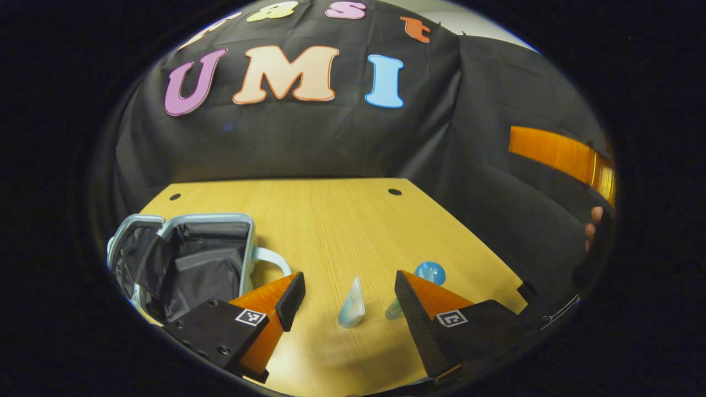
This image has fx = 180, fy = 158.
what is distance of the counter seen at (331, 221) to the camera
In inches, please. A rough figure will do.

Seen from the camera, the counter seen at (331, 221) lies at a depth of 17 in.

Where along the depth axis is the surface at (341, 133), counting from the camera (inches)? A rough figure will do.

The camera sees the surface at (341, 133) at a depth of 23 in.

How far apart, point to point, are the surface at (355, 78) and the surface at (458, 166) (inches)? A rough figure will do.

Going straight from the surface at (355, 78) to the surface at (458, 166) covers 25 in.

